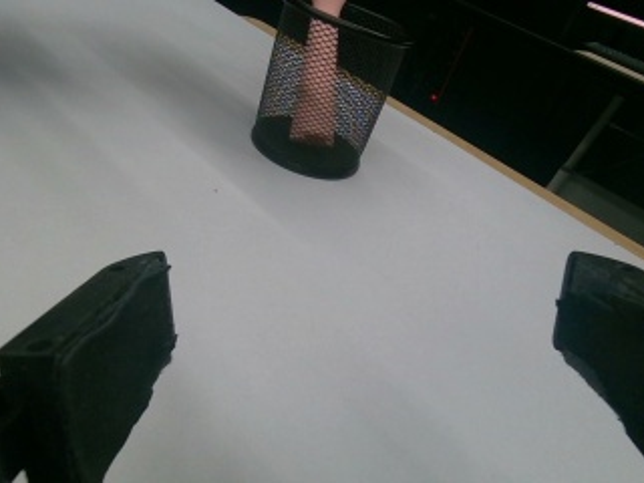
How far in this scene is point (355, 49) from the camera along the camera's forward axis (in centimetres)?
25.1

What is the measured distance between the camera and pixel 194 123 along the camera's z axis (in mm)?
306

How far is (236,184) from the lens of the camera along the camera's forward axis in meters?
0.26

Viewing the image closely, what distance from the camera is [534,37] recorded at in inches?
40.39

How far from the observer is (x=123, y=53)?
365 mm

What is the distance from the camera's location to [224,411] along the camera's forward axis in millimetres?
148

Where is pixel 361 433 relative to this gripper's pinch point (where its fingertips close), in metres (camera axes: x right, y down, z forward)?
(0.004, 0.063, 0.045)

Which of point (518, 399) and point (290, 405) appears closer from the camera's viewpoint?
point (290, 405)

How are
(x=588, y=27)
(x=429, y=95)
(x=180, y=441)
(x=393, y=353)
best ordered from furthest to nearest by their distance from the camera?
1. (x=429, y=95)
2. (x=588, y=27)
3. (x=393, y=353)
4. (x=180, y=441)

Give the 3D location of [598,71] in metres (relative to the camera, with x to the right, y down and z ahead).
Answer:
(0.631, -0.388, 0.982)

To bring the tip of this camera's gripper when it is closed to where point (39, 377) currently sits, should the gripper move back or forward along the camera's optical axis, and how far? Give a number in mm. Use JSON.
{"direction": "back", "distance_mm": 57}

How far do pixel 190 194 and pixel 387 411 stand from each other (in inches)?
5.95

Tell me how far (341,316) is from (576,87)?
5.270 feet

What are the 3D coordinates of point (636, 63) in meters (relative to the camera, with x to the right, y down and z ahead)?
(0.923, -0.522, 1.260)

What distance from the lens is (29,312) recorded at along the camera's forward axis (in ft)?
0.50

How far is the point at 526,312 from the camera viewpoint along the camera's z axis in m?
0.25

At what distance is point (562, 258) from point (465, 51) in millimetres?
1612

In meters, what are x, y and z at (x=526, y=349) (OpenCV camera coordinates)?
(0.106, 0.056, 0.225)

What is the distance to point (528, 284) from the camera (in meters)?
0.28

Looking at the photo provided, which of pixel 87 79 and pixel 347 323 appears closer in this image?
pixel 347 323

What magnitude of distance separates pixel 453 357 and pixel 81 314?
0.17m

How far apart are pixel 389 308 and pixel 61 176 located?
17.6cm

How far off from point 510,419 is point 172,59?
38.0 cm

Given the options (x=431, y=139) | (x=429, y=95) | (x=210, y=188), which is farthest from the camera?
(x=429, y=95)

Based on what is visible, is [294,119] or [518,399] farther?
[294,119]

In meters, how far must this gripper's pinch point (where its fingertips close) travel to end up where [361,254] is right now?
0.13

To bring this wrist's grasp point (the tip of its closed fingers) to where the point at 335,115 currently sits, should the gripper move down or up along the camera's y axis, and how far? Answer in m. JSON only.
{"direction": "up", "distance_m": 0.086}
